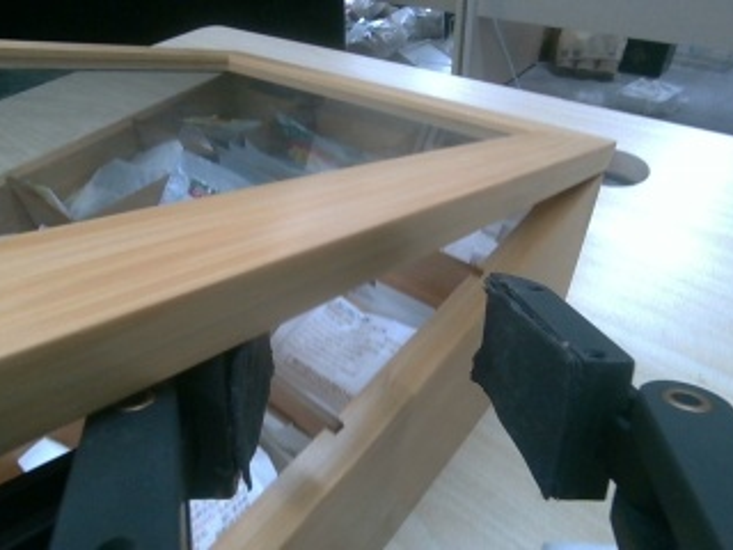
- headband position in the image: not in this picture
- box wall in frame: Y
